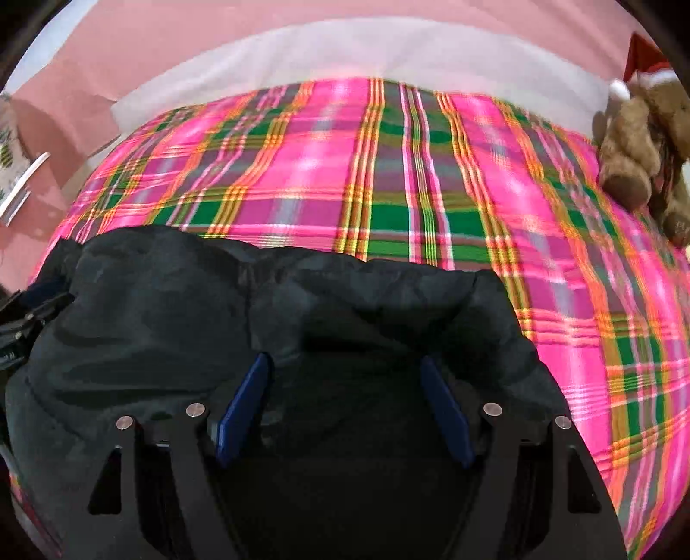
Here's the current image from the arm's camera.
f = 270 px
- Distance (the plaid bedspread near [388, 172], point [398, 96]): 266mm.
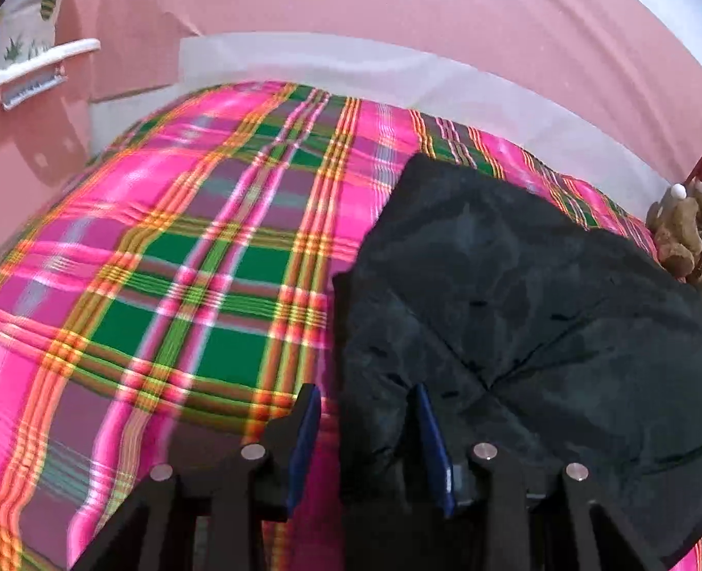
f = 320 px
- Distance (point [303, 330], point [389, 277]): 66mm.
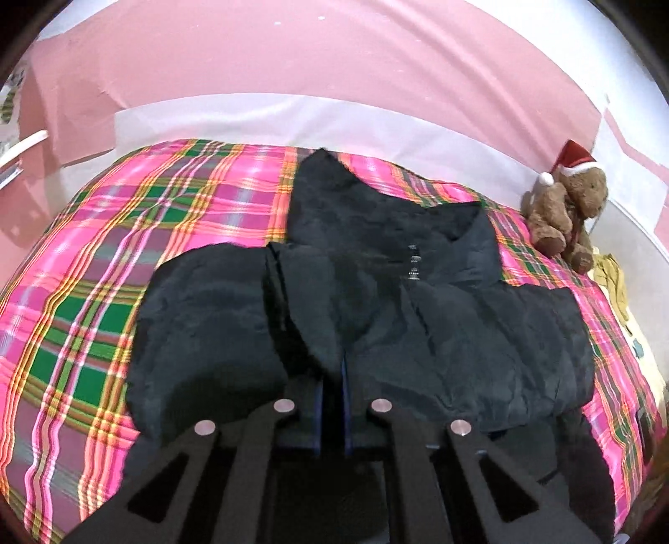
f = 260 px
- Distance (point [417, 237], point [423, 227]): 32mm.
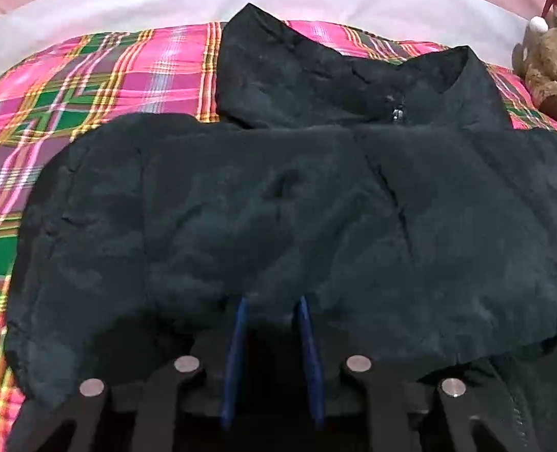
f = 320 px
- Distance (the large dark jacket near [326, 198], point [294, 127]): 106mm.
